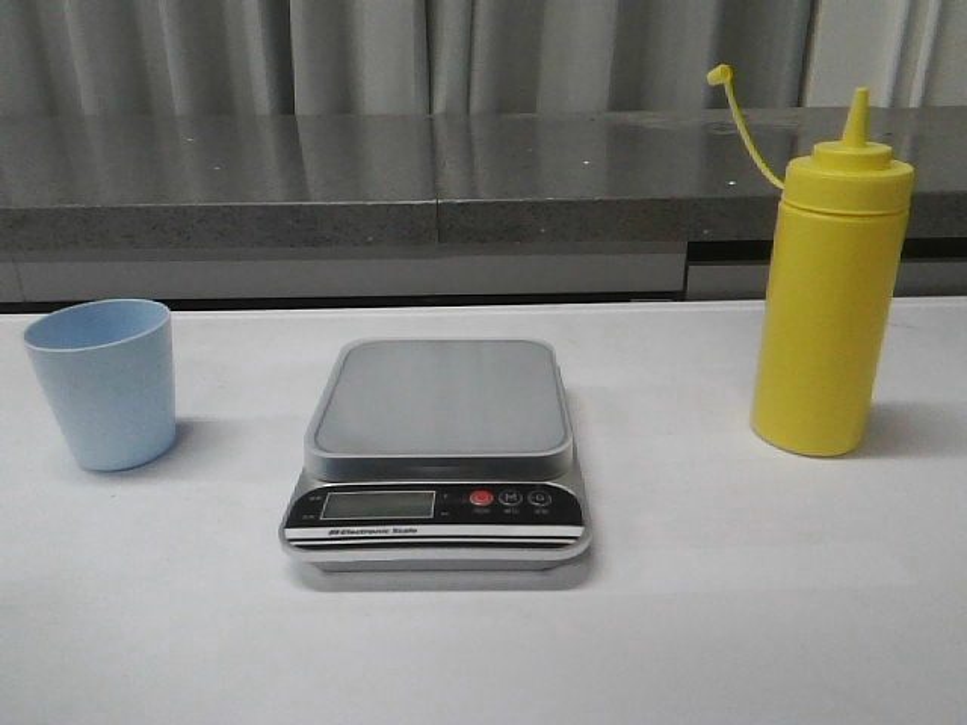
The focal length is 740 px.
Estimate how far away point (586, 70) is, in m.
1.203
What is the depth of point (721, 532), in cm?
37.3
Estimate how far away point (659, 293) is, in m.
0.670
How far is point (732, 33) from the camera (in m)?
1.189
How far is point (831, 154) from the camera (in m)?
0.388
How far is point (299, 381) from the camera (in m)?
0.532
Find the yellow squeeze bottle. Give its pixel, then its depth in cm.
(834, 257), 38.9 cm
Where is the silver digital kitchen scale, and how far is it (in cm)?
(437, 467), 38.6 cm
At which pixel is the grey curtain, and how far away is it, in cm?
(61, 59), 125.7 cm
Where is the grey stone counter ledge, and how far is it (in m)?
(564, 177), 1.291 m
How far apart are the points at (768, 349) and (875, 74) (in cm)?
97.5
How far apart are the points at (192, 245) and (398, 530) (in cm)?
40.4
